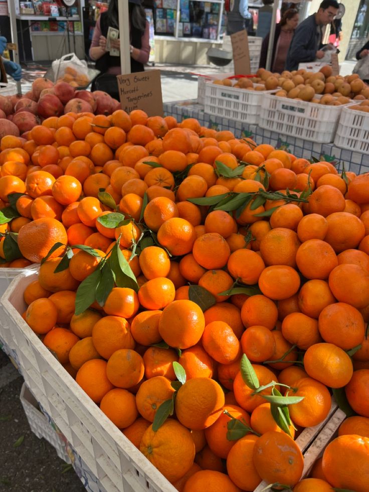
Depth of the white plastic bag located at <70, 69> from the viewer? No need to be exact. Answer in a sentence.

I'd say 4.0 m.

Depth of the white plastic crate located at <300, 118> from the viewer? No need to be exact. Answer in a sentence.

I'd say 3.3 m.

Depth of the spot at <26, 120> from the viewer? No need to be exact. Answer in a sentence.

I'd say 2.9 m.

Depth of the spot at <280, 271> from the viewer? No need to be exact. Answer in a sentence.

I'd say 1.8 m.

Depth of the spot at <209, 249> from the viewer? No need to be exact. Answer in a sentence.

I'd say 1.9 m.

